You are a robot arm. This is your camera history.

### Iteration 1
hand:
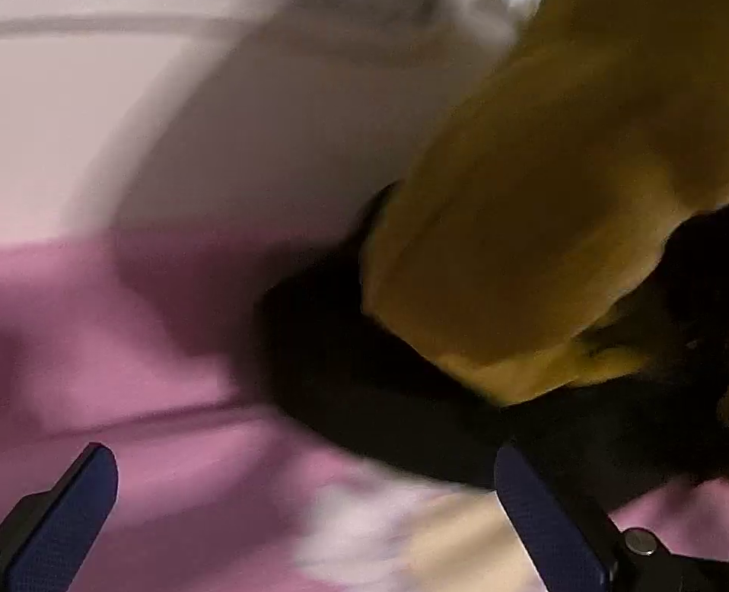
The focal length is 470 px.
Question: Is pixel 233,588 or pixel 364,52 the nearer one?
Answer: pixel 233,588

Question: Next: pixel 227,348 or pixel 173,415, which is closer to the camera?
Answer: pixel 173,415

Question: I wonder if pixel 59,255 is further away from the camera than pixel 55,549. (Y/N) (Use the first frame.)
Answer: Y


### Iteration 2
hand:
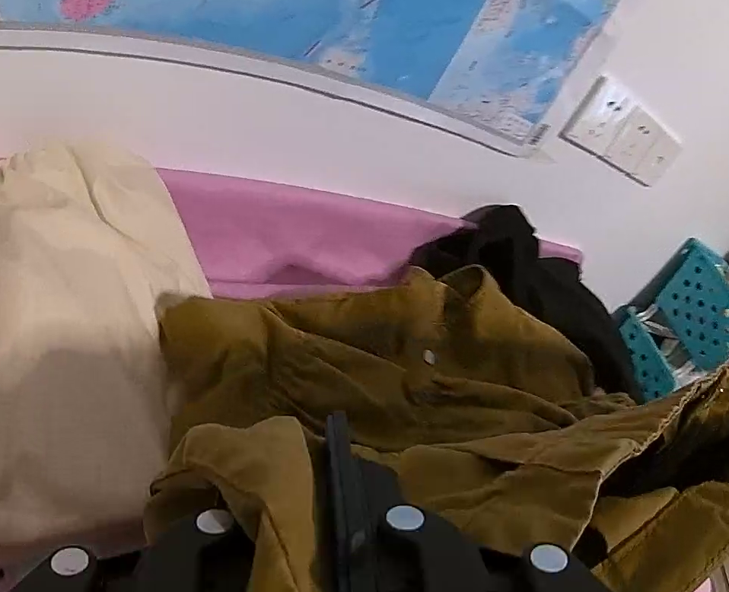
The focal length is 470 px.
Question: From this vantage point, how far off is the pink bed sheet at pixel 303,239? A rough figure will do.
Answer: 0.42 meters

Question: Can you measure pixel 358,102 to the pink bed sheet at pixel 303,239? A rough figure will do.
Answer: 0.13 meters

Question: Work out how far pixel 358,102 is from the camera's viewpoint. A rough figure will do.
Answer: 0.36 meters

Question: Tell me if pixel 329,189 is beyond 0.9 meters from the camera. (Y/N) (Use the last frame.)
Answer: N

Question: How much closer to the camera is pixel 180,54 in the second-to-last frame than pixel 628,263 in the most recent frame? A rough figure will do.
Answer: 0.62 meters


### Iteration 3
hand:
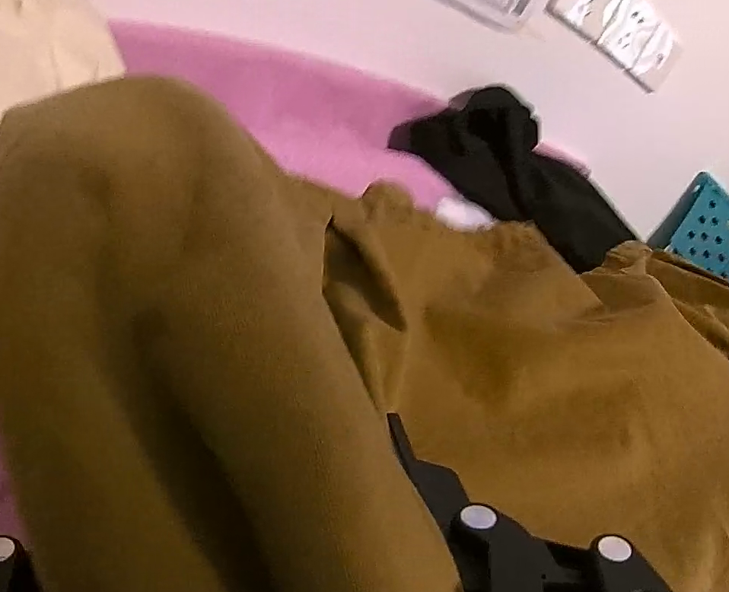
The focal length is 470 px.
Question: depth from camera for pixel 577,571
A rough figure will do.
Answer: 0.07 meters

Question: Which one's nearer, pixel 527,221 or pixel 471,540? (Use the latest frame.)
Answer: pixel 471,540

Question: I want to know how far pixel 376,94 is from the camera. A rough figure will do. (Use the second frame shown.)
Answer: 0.36 meters

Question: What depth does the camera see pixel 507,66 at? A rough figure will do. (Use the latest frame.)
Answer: 0.43 meters

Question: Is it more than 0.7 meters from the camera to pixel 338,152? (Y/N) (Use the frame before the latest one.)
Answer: N

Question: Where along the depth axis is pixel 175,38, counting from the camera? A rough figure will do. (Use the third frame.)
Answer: 0.30 meters

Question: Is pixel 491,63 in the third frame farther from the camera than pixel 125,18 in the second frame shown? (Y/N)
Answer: Y

